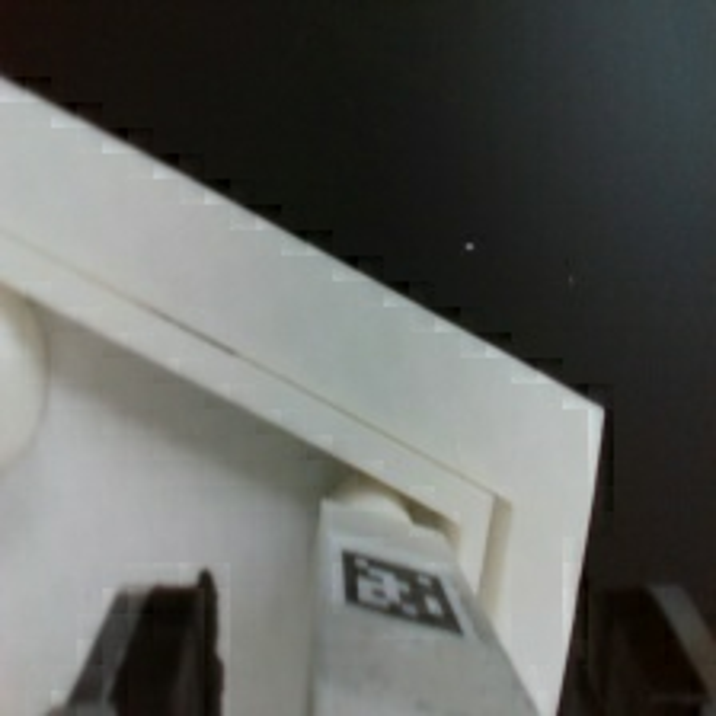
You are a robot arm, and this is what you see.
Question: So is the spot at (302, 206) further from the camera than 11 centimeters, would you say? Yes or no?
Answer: yes

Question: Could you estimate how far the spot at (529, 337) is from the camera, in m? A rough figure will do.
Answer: 0.16 meters

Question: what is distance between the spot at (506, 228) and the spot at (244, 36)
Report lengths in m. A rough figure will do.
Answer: 0.09 meters

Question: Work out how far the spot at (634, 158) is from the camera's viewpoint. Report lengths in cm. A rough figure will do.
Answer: 16 centimeters

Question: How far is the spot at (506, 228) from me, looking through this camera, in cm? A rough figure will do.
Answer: 16 centimeters

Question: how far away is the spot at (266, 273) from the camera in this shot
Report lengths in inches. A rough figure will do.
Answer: 5 inches

